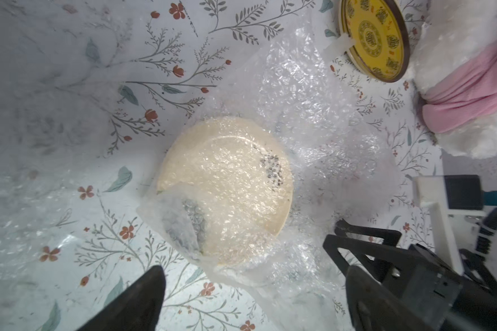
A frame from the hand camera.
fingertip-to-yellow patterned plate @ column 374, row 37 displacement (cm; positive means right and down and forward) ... 19.4, -12.6, 30.8
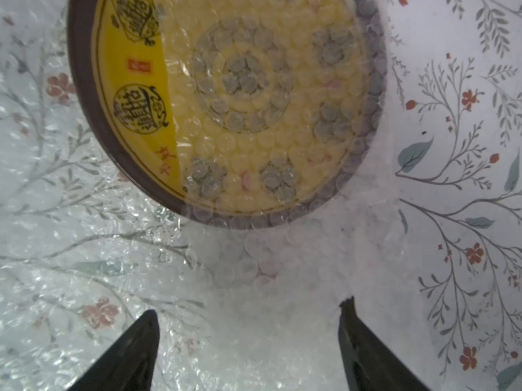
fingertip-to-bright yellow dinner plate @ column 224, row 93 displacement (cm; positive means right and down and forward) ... -1.5, -7.5, 7.3
